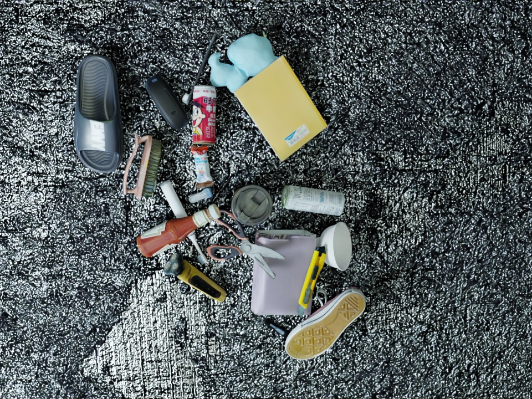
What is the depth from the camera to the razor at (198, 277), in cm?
122.2
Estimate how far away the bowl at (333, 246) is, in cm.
124.5
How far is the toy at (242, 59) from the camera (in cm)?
117.9
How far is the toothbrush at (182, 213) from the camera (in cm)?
121.9
